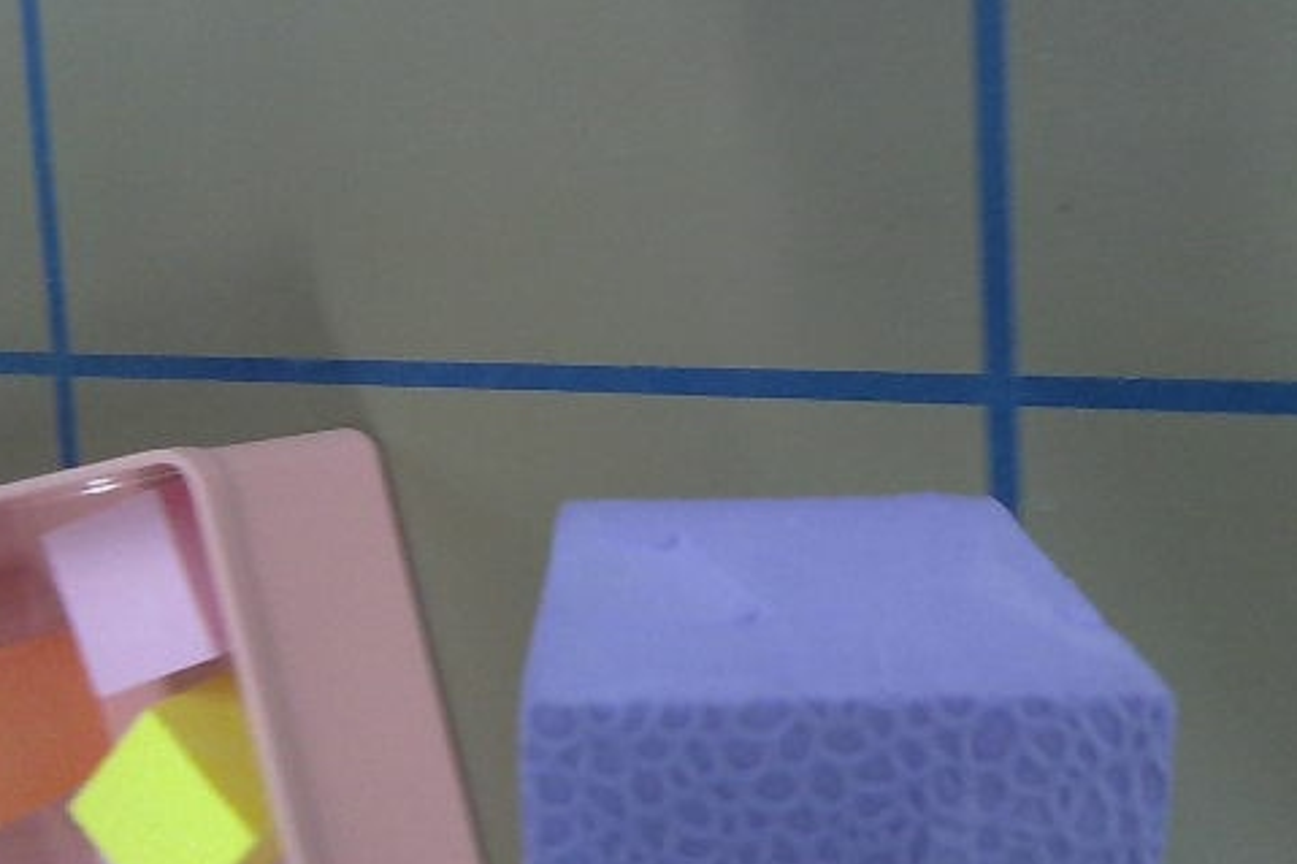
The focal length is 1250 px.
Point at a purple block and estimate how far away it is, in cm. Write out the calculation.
Position in the image: (824, 721)
Edges: (523, 723), (1173, 723)
Size in the image = 1173 - 523 = 650 px
Physical size ≈ 5.0 cm
Depth = focal length * physical size / size in the image = 1250 * 5.0 / 650 = 9.6 cm
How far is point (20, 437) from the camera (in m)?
0.54
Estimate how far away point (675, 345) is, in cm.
43.0
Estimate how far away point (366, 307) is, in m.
0.47
